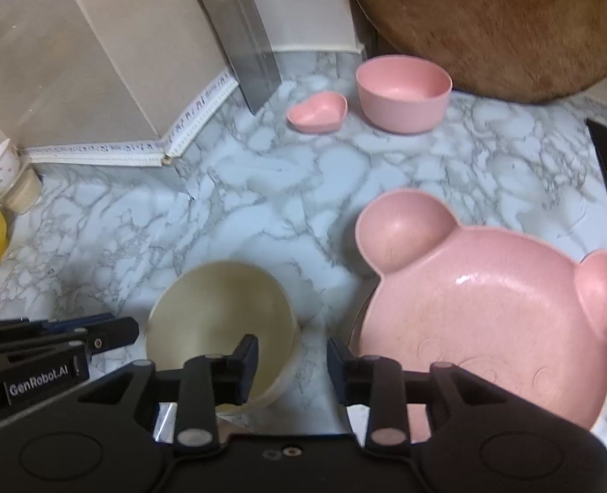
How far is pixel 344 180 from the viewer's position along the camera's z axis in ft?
1.093

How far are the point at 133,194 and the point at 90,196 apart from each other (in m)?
0.097

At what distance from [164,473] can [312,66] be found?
1.616 feet

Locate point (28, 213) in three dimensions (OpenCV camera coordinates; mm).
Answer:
(-510, -72, 451)

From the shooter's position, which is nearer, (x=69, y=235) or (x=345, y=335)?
(x=345, y=335)

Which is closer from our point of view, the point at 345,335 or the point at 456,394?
the point at 456,394

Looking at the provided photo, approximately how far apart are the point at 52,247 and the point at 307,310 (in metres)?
0.392

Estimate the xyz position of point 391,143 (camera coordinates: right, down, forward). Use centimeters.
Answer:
(10.0, -11.8, 35.2)

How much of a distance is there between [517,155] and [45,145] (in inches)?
27.49

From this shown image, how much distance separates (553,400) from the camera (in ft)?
0.542

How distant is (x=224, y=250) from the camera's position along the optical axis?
0.313m

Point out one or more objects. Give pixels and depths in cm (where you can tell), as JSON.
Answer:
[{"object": "cleaver blade", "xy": [252, 58], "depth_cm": 38.7}, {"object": "pink round bowl", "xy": [404, 95]}, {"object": "pink bear-shaped plate", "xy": [490, 319], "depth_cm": 20.5}, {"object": "pink heart dish", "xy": [318, 112], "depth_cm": 39.0}, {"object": "cream bowl", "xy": [216, 319], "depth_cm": 23.6}, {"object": "round wooden board", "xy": [490, 24], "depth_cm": 27.8}]

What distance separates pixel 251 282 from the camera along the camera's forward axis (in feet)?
0.695

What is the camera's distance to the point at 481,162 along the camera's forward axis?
1.042 ft

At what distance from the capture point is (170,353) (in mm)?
215

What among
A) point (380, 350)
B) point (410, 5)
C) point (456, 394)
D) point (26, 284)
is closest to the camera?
point (456, 394)

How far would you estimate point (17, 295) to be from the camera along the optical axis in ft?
1.141

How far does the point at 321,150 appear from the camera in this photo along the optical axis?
0.363 metres
